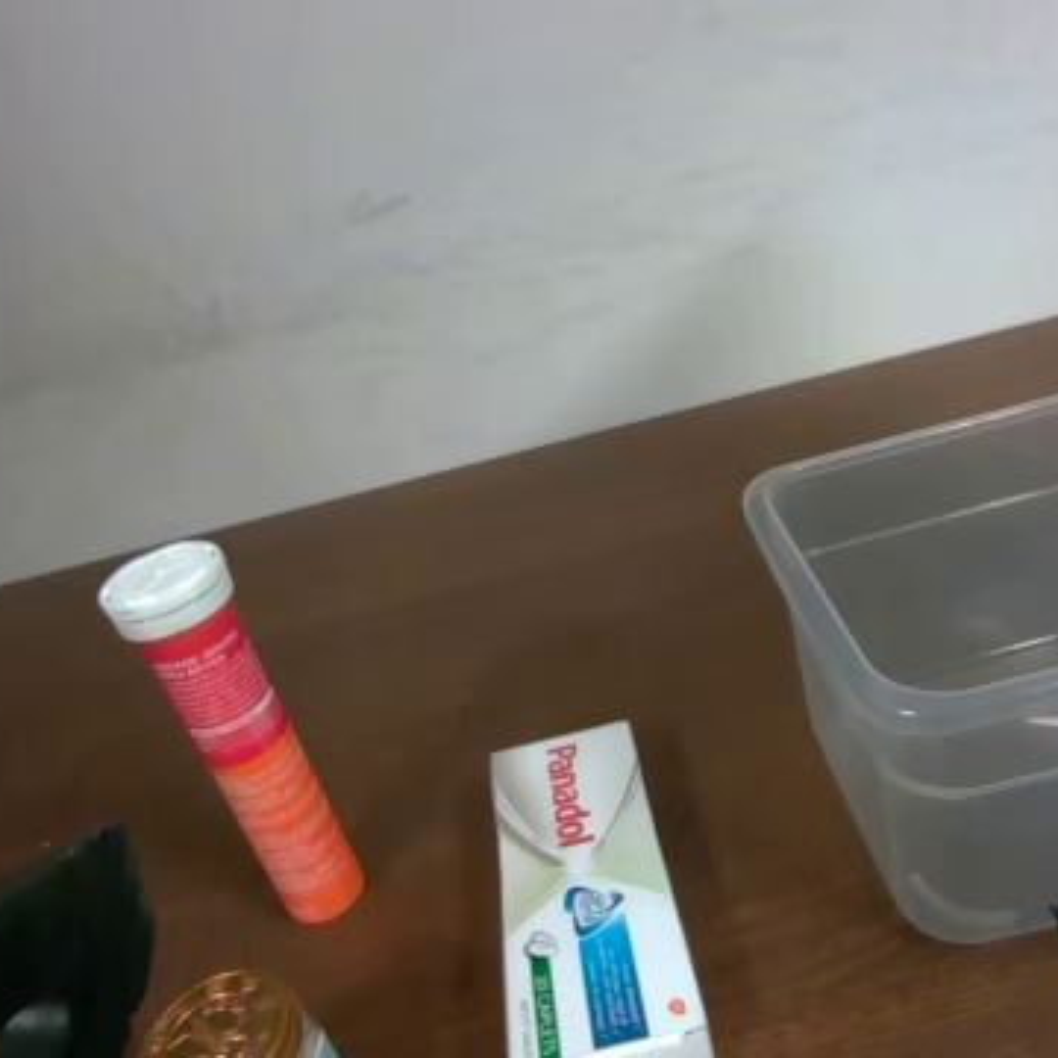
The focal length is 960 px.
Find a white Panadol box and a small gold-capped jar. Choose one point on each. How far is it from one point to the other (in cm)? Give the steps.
White Panadol box: at (598, 968), depth ≈ 25.5 cm
Small gold-capped jar: at (233, 1018), depth ≈ 23.2 cm
Offset in the image plane ≈ 8.9 cm
Depth offset = 25.5 − 23.2 = 2.3 cm
Distance = √(offset in the image plane² + depth offset²) = √(8.9² + 2.3²) = 9.2 cm
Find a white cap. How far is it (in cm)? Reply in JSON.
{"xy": [166, 589], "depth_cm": 25.3}
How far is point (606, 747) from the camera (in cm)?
32.9
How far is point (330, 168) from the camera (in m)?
0.539
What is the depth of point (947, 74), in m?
0.567
